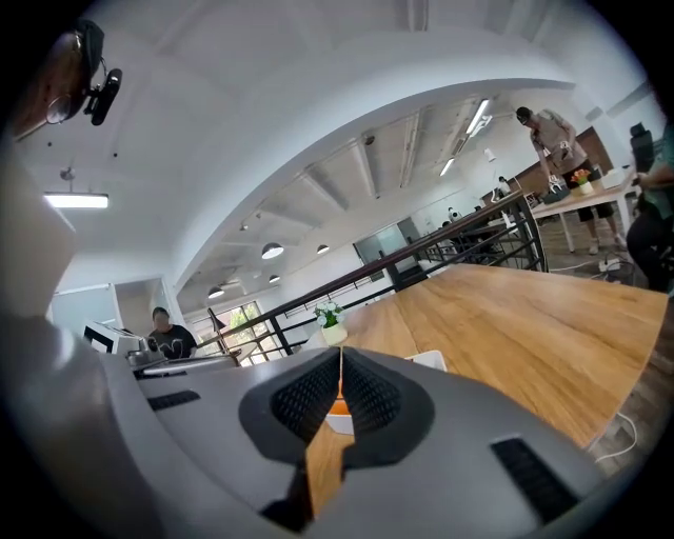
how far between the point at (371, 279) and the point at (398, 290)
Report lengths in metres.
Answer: Just about 5.988 m.
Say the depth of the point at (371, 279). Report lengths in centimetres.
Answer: 706.0 cm or so.
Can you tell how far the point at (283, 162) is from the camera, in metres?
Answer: The point at (283, 162) sits about 1.306 m away.
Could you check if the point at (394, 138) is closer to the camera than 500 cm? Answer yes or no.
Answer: Yes
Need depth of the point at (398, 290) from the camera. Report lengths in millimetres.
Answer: It's roughly 1163 mm from the lens.
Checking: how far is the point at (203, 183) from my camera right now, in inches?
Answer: 66.6 in, roughly.
